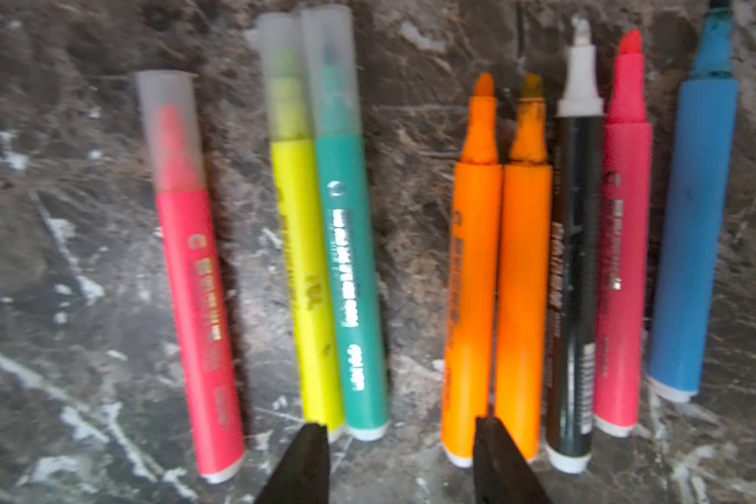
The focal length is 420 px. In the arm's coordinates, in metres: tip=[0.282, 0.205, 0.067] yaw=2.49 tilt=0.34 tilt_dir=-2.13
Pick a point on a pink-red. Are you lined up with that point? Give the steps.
Pink-red: at (623, 252)
Where the gripper would land: (407, 330)
Gap right in the image ≈ 0.068 m
Gap up in the image ≈ 0.032 m
Image right, in the arm's axes = (cos(yaw), sin(yaw)) = (cos(2.49), sin(2.49)) = (-0.795, 0.606)
Image up, in the arm's axes = (-sin(yaw), cos(yaw)) = (-0.606, -0.795)
Move = gap right · image right + gap up · image up = 0.068 · (-0.795, 0.606) + 0.032 · (-0.606, -0.795) = (-0.073, 0.016) m
New position = tip + move = (0.282, 0.205) + (-0.073, 0.016) = (0.209, 0.221) m
Distance to move = √((-0.073)² + 0.016²) = 0.075 m
Lined up (within 0.02 m)? 0.075 ≥ 0.02, so no
